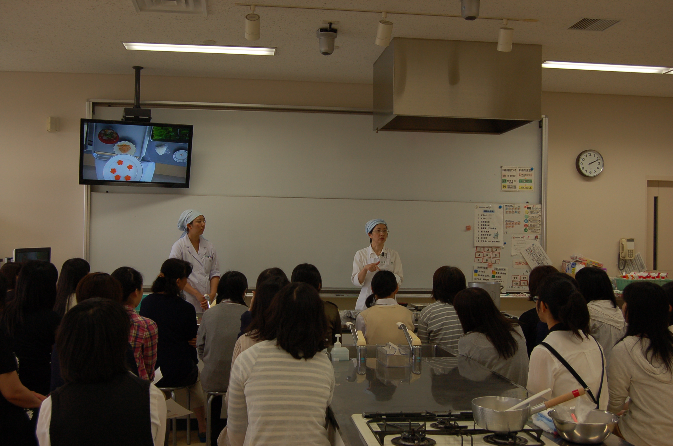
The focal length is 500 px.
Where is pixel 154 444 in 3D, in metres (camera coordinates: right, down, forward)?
(-0.50, 0.61, 1.39)

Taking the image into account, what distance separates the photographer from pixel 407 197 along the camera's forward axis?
4.90 metres

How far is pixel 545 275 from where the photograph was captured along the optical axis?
3049 millimetres

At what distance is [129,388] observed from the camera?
53.3 inches

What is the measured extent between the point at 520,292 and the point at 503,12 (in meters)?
2.79

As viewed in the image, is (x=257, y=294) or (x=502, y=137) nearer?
(x=257, y=294)

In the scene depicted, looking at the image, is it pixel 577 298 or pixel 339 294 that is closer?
pixel 577 298

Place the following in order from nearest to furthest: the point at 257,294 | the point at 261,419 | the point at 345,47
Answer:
the point at 261,419 < the point at 257,294 < the point at 345,47

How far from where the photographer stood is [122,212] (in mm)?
4613

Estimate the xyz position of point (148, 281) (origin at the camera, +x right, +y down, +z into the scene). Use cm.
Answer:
(-175, 54, 467)

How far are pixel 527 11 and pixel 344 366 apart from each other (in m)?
2.52

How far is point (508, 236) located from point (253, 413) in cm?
386

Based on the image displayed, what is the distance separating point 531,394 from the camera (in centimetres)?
187

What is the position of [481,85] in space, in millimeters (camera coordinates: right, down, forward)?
(1032, -979, 3576)

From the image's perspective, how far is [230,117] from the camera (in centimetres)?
472

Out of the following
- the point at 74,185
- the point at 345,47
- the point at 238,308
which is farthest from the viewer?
the point at 74,185

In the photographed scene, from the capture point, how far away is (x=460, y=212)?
4930 mm

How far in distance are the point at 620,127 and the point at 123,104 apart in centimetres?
496

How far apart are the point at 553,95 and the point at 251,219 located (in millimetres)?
3296

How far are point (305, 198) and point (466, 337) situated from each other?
270 cm

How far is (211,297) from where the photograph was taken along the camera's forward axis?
431cm

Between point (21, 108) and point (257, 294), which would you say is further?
point (21, 108)

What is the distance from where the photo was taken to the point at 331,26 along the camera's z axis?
349cm
